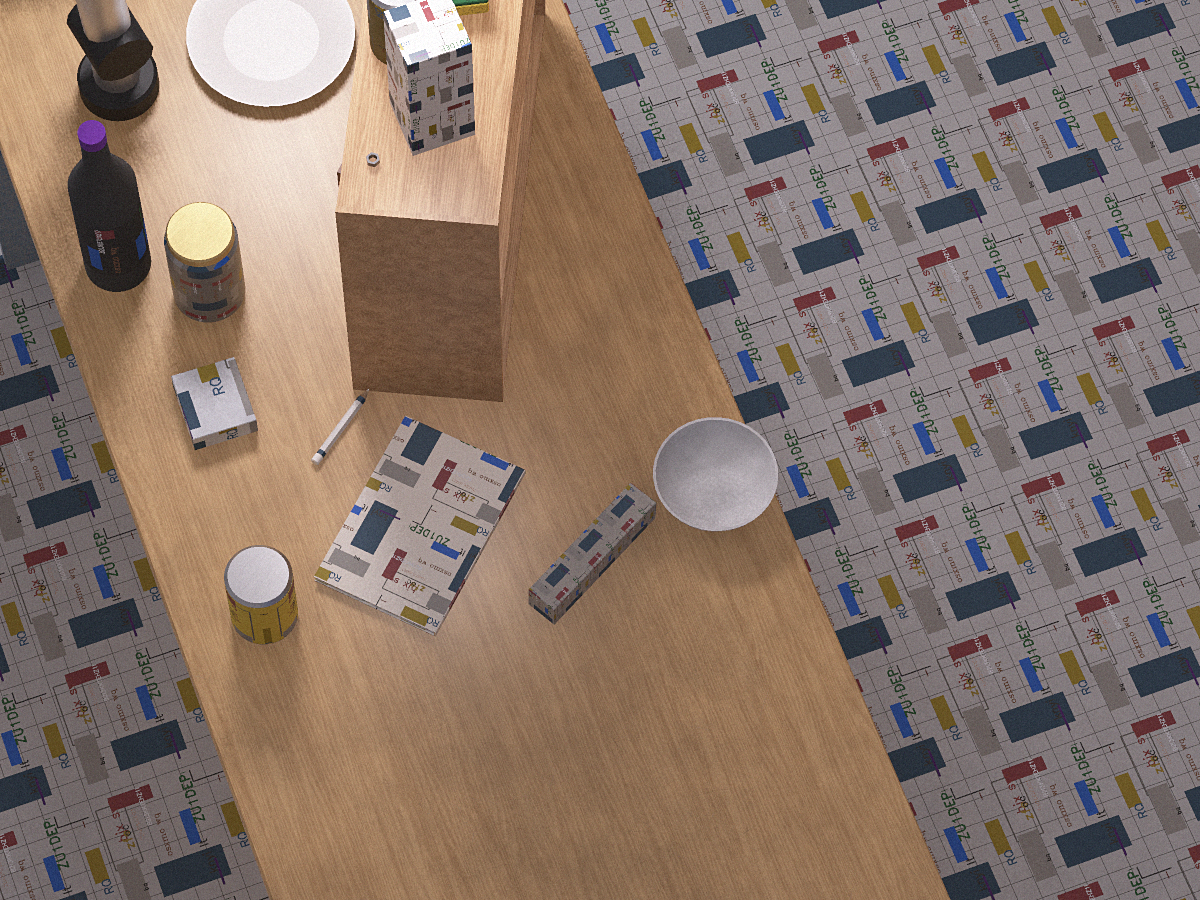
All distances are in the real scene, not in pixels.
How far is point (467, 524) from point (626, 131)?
1.16 m

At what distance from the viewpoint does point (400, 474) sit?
465.2 cm

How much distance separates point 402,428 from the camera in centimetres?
467.7

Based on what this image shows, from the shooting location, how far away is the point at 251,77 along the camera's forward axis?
4.88 metres

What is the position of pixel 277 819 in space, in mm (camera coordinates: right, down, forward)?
(-346, 397, 4490)

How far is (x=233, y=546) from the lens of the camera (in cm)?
462.6

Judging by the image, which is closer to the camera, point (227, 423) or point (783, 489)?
point (227, 423)

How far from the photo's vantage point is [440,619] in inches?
180.26

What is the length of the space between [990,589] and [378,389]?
1033 mm

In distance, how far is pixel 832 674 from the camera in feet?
14.98

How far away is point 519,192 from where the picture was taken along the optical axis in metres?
4.81

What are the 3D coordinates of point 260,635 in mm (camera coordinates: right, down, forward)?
(-369, 202, 4549)

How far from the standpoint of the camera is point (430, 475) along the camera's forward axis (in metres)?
4.65

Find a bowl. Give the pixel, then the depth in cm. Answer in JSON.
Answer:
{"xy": [715, 474], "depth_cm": 466.4}

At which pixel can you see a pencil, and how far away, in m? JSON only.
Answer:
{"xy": [339, 428], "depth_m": 4.678}

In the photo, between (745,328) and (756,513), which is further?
(745,328)

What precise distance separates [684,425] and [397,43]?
65.4 centimetres

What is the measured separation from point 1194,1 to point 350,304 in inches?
67.04
